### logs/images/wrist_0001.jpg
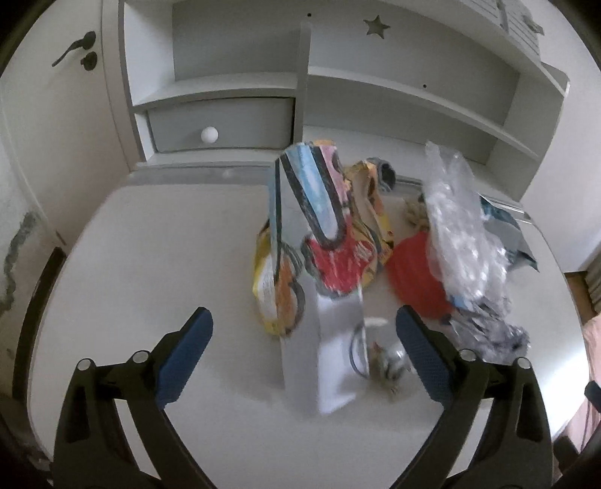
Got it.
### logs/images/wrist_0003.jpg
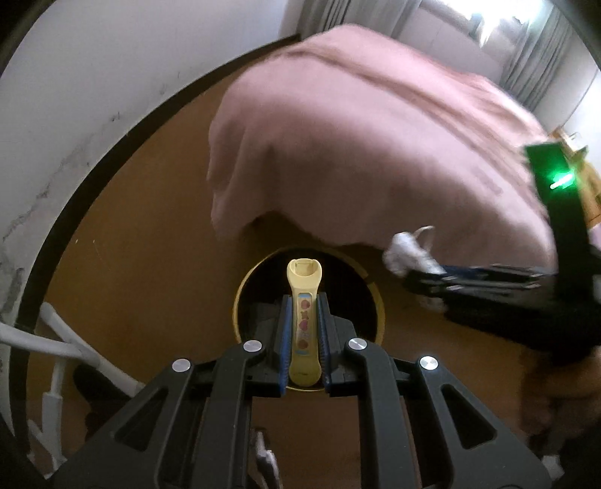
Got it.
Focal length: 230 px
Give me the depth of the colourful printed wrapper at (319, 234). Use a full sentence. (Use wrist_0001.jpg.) The scene depth at the colourful printed wrapper at (319, 234) is 11 cm.
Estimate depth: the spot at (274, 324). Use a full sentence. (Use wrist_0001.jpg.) The camera is separated from the spot at (274, 324) by 15 cm.
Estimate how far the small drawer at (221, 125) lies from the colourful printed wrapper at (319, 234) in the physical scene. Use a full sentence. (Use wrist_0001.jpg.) Measured point to point, the colourful printed wrapper at (319, 234) and the small drawer at (221, 125) are 27 cm apart.
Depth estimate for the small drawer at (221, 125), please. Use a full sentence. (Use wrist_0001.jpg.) In camera coordinates, the small drawer at (221, 125) has a depth of 28 cm.
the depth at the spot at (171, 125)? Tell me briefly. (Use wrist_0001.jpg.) The depth of the spot at (171, 125) is 27 cm.
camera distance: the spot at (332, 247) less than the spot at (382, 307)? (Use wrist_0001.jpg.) yes
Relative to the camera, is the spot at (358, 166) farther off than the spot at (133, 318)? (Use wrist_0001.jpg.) yes
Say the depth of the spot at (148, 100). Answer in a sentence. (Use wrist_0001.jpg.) The camera's distance to the spot at (148, 100) comes out to 23 cm.
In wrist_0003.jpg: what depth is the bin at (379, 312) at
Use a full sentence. As far as I can tell, the bin at (379, 312) is 37 cm from the camera.
